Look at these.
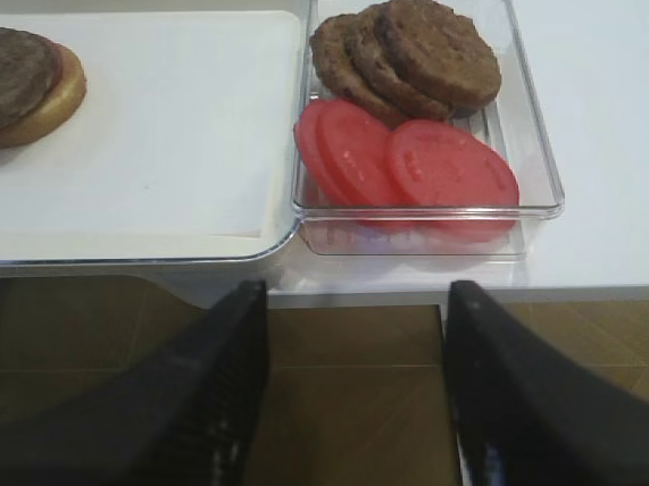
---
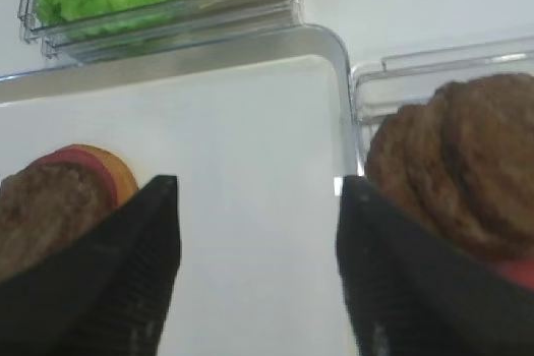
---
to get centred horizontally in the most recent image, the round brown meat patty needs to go right.
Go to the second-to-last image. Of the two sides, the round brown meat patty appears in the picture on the right.
